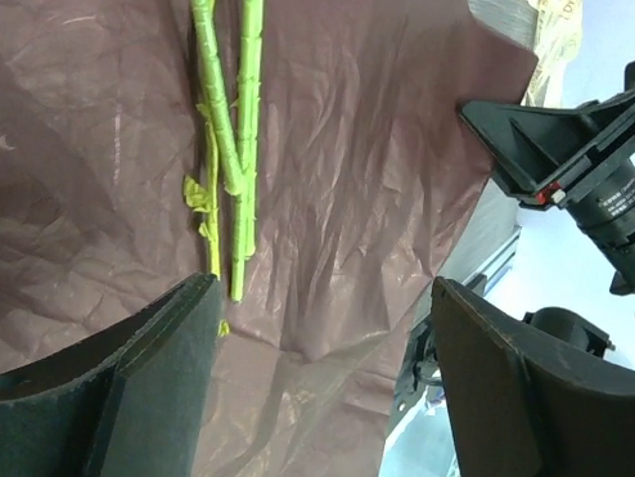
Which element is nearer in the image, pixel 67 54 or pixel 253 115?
pixel 67 54

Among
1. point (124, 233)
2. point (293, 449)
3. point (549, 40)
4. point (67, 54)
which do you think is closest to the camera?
point (67, 54)

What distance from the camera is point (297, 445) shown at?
0.32 meters

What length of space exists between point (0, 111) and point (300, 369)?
0.703 ft

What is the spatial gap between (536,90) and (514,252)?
29.6cm

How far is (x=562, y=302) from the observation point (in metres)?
0.80

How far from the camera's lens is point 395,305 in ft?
1.20

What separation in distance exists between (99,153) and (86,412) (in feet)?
0.32

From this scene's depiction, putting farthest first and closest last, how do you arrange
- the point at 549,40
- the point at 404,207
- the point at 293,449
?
the point at 549,40 > the point at 404,207 > the point at 293,449

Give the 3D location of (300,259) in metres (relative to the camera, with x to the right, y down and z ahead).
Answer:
(-0.009, 0.010, 0.261)

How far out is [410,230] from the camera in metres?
0.36

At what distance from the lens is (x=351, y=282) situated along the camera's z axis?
31.5 cm

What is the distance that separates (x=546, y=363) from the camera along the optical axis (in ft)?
0.27

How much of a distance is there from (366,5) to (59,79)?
0.16m

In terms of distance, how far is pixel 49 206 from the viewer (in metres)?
0.14

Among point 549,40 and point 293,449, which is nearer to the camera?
point 293,449

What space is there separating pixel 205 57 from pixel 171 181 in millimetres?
43

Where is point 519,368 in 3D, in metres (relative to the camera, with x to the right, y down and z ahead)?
(0.033, 0.021, 0.081)

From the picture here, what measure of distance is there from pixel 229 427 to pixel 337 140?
15.3 cm

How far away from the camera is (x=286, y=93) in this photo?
21.2cm

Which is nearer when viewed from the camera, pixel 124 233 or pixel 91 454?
pixel 91 454

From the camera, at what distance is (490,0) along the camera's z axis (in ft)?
1.28

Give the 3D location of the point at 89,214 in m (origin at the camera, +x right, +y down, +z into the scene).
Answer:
(-0.068, -0.007, 0.152)
